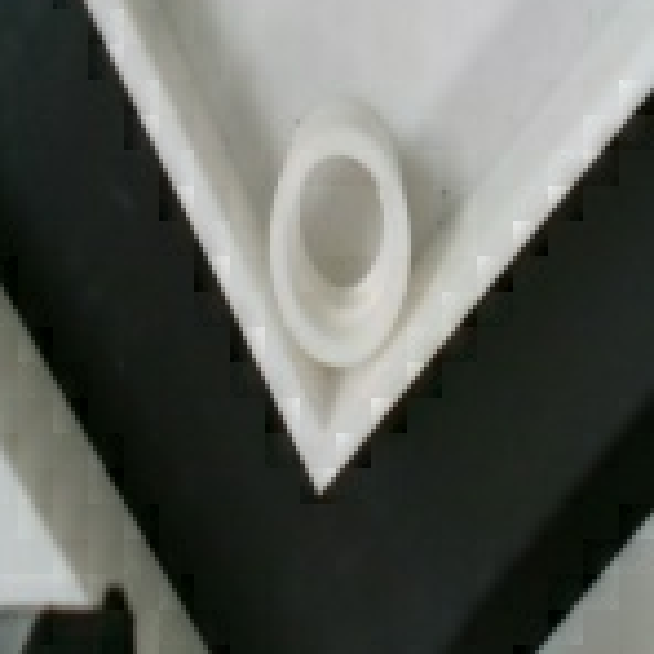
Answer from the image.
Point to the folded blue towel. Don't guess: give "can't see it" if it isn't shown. can't see it
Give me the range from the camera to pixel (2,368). 18.5cm.
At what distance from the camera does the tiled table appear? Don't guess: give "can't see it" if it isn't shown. can't see it
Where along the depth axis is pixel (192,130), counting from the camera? 16.3cm.
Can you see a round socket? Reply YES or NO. YES.
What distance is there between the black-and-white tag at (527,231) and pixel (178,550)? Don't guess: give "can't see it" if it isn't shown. can't see it
